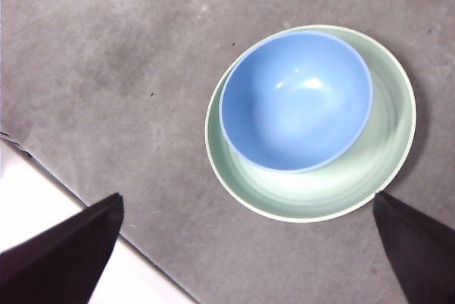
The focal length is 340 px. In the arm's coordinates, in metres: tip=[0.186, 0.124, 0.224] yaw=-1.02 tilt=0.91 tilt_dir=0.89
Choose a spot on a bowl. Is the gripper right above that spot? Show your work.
Bowl: pixel (296, 101)
Going straight down, the gripper lands at: (341, 256)
Error right in the picture ≈ -0.026 m
Error up in the picture ≈ 0.149 m
Picture right, in the arm's axes = (cos(yaw), sin(yaw)) = (cos(-1.02), sin(-1.02)) = (0.523, -0.852)
Picture up, in the arm's axes = (-sin(yaw), cos(yaw)) = (0.852, 0.523)
Move = error right · picture right + error up · picture up = -0.026 · (0.523, -0.852) + 0.149 · (0.852, 0.523) = (0.113, 0.100) m
New position = tip + move = (0.186, 0.124) + (0.113, 0.100) = (0.299, 0.224) m
Length of the move = √(0.113² + 0.100²) = 0.151 m
Lined up (within 0.02 m)? 0.151 ≥ 0.02, so no
